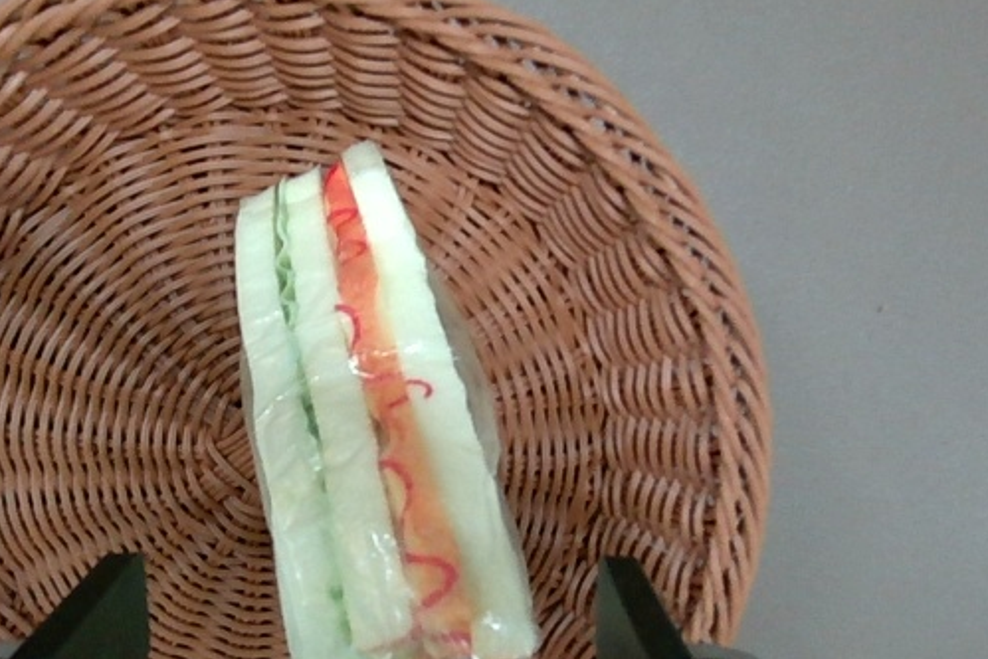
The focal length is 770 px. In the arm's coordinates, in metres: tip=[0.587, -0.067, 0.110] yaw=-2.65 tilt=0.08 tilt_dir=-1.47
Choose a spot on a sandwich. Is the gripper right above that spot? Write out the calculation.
Sandwich: at (371, 412)
Where the gripper would land: (378, 568)
Gap right in the picture ≈ -0.002 m
Gap up in the picture ≈ 0.032 m
Picture right, in the arm's axes = (cos(yaw), sin(yaw)) = (cos(-2.65), sin(-2.65)) = (-0.882, -0.472)
Picture up, in the arm's axes = (-sin(yaw), cos(yaw)) = (0.472, -0.882)
Move = gap right × picture right + gap up × picture up = -0.002 × (-0.882, -0.472) + 0.032 × (0.472, -0.882) = (0.017, -0.027) m
Goal = tip + move = (0.587, -0.067) + (0.017, -0.027) = (0.604, -0.094) m
Distance to move = √(0.017² + (-0.027)²) = 0.032 m
Lined up (within 0.02 m)? 0.032 ≥ 0.02, so no
